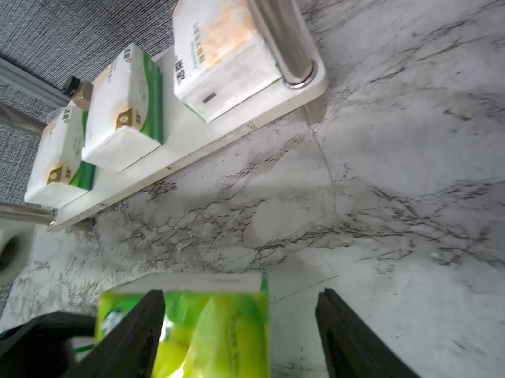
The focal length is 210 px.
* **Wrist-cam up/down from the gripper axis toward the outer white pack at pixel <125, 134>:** Up
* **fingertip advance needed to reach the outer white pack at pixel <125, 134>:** 17.5 cm
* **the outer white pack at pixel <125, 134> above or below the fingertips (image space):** Above
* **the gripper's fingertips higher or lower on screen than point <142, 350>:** Higher
